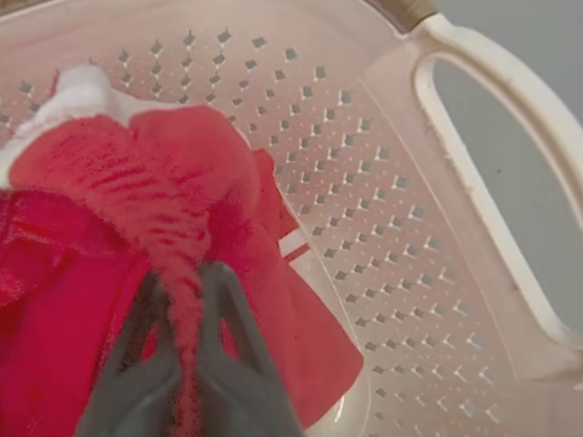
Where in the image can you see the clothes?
(8,364)

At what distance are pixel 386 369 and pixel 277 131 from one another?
0.424 ft

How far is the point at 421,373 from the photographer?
292 mm

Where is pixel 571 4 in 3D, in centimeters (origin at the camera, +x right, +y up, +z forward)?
(16.0, 12.4, 38.4)

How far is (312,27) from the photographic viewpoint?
23.3 centimetres

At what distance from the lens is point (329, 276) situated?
0.33 m

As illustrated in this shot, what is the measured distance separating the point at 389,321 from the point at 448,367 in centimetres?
3.8

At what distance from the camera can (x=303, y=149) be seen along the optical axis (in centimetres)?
29.7

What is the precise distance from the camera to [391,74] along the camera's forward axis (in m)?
0.23

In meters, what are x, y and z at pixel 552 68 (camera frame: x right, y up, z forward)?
(0.147, 0.085, 0.375)

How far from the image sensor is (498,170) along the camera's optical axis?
0.35 meters

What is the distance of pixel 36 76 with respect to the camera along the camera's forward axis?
21.1 centimetres

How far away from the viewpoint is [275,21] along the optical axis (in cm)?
23.0
